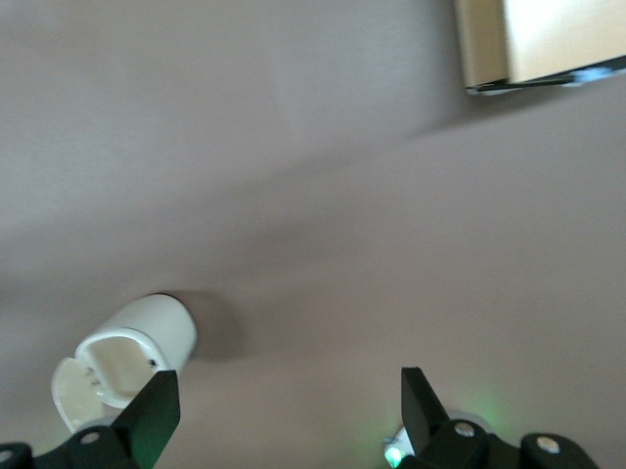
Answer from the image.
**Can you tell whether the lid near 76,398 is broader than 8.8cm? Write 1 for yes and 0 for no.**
0

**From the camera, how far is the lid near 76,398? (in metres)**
0.520m

